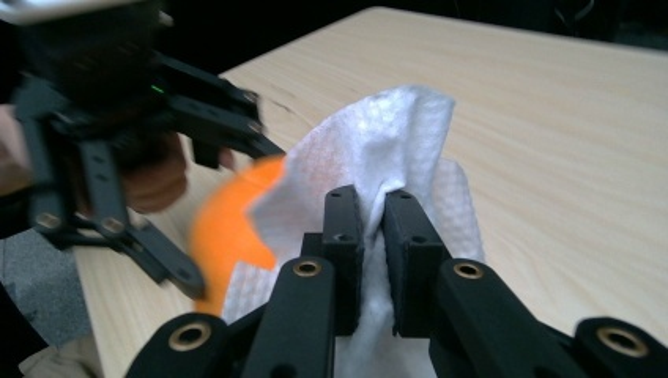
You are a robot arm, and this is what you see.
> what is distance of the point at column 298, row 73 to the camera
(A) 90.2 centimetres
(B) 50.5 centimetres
B
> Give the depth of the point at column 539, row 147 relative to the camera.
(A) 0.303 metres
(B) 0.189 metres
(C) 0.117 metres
A
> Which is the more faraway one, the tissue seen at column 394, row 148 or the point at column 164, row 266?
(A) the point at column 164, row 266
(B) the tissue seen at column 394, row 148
A
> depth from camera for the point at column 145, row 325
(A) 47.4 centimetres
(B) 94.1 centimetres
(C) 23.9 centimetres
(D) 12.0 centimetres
C
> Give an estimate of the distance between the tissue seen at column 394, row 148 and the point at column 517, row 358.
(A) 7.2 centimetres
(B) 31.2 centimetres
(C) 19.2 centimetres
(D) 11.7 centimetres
A
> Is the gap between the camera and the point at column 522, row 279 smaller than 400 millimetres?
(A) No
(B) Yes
B
